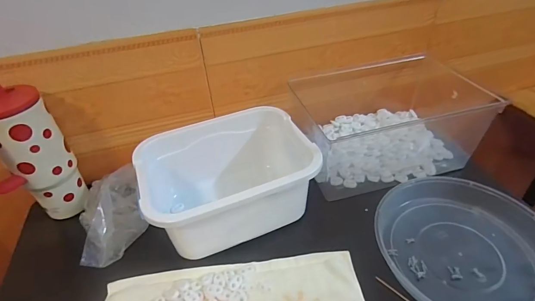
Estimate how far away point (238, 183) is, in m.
0.44
